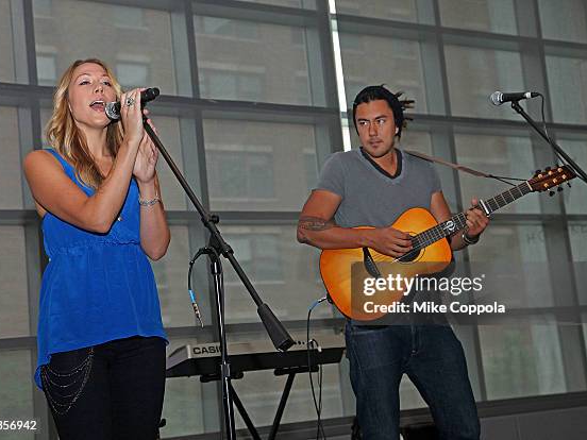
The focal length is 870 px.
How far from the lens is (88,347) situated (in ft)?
6.39

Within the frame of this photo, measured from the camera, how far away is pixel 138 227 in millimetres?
2164

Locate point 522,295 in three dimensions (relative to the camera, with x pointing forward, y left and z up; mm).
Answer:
(5103, -1337, -443)

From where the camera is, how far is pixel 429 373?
2682mm

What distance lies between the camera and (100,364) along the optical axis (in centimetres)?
194

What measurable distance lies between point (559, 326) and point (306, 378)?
1821 mm

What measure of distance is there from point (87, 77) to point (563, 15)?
4569mm

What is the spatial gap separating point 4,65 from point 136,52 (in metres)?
0.70

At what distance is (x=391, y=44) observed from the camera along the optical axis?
536 cm

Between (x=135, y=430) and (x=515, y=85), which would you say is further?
(x=515, y=85)

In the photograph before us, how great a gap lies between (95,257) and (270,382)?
2648mm

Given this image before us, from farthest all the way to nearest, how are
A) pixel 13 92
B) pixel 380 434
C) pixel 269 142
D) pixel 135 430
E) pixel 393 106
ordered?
pixel 269 142 → pixel 13 92 → pixel 393 106 → pixel 380 434 → pixel 135 430

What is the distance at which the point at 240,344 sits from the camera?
3.24m

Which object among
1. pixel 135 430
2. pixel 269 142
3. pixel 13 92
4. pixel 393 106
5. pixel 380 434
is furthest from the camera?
pixel 269 142

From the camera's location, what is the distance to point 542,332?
17.9ft

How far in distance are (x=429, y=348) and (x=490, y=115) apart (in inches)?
124

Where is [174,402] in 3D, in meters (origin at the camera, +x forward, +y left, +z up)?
(4.32, 0.59, -0.90)

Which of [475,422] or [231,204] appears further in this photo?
[231,204]

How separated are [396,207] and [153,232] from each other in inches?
41.0

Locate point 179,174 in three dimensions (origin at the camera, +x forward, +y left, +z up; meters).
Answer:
(2.08, 0.27, 0.11)

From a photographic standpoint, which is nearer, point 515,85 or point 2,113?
point 2,113

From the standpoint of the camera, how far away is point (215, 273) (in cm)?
212

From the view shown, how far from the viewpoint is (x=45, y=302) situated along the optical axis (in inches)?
80.1
